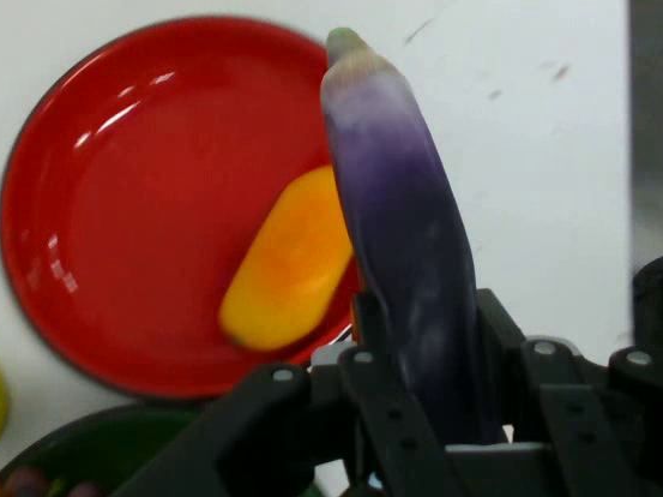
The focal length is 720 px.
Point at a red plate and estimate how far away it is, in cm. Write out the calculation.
Pixel: (106, 199)
Edges: (146, 28), (196, 396)
Apparent size = √((196 - 146)² + (396 - 28)²) = 371 px
Physical size ≈ 23.3 cm
Depth = focal length · physical size / apparent size = 720 · 23.3 / 371 = 45.2 cm
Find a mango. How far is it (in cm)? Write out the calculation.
Pixel: (285, 267)
Edges: (254, 238), (338, 284)
Apparent size = √((338 - 254)² + (284 - 238)²) = 96 px
Physical size ≈ 5.4 cm
Depth = focal length · physical size / apparent size = 720 · 5.4 / 96 = 40.5 cm
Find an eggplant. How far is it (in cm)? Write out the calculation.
Pixel: (407, 237)
Edges: (353, 249), (462, 225)
Apparent size = √((462 - 353)² + (249 - 225)²) = 112 px
Physical size ≈ 2.7 cm
Depth = focal length · physical size / apparent size = 720 · 2.7 / 112 = 17.4 cm
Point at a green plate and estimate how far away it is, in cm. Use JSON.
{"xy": [140, 433], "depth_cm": 40.1}
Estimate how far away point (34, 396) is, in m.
0.431
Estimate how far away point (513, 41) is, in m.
0.504
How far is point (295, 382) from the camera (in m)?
0.141
